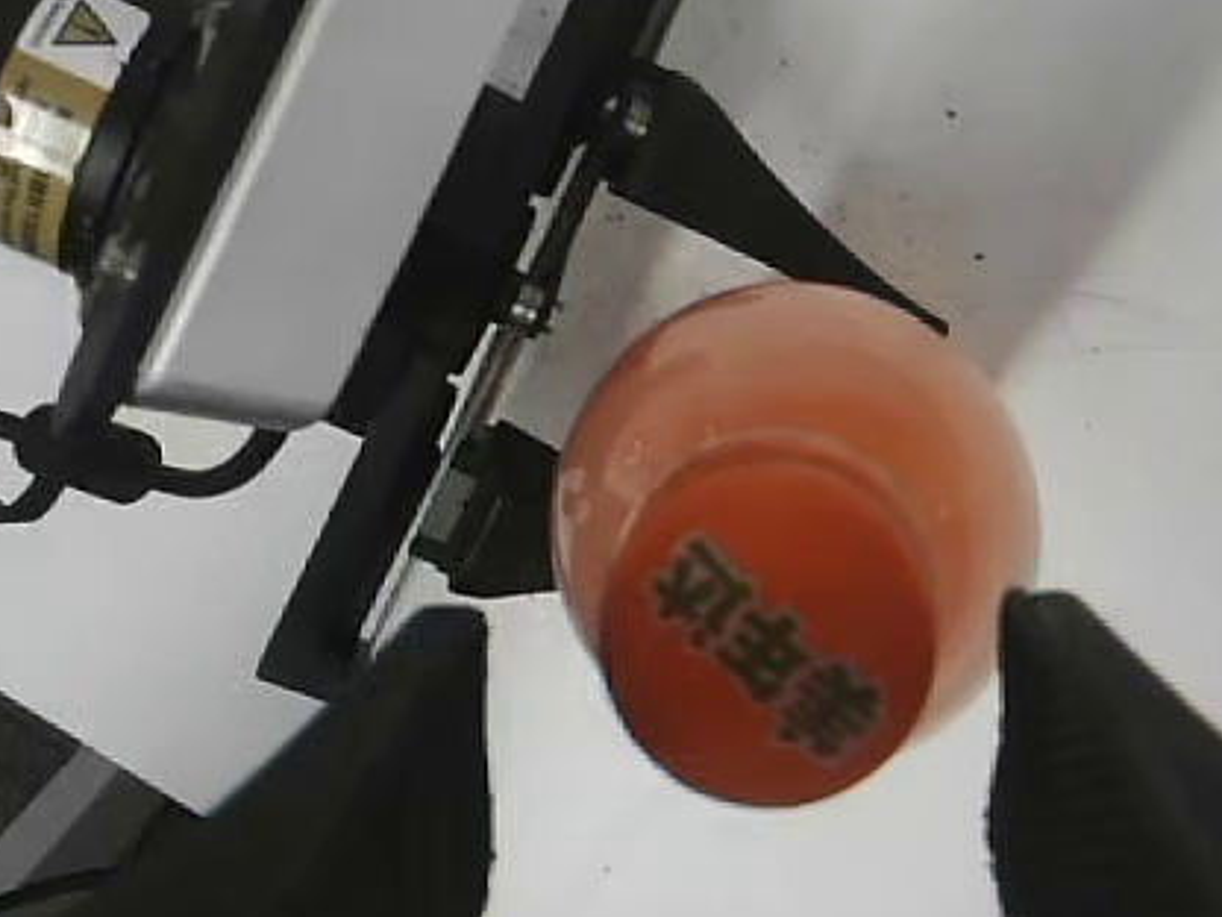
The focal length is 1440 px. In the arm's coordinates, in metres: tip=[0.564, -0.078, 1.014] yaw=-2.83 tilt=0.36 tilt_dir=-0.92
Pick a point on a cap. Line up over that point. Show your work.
Cap: at (771, 633)
Where the gripper would land: (748, 703)
Gap right in the image ≈ 0.002 m
Gap up in the image ≈ 0.006 m
Image right, in the arm's axes = (cos(yaw), sin(yaw)) = (cos(-2.83), sin(-2.83)) = (-0.952, -0.307)
Image up, in the arm's axes = (-sin(yaw), cos(yaw)) = (0.307, -0.952)
Move = gap right * image right + gap up * image up = 0.002 * (-0.952, -0.307) + 0.006 * (0.307, -0.952) = (0.000, -0.006) m
Target = tip + move = (0.564, -0.078) + (0.000, -0.006) = (0.564, -0.084) m
Length of the move = sqrt(0.000^2 + (-0.006)^2) = 0.006 m
Already lined up (within 0.02 m)? 0.006 < 0.02, so yes
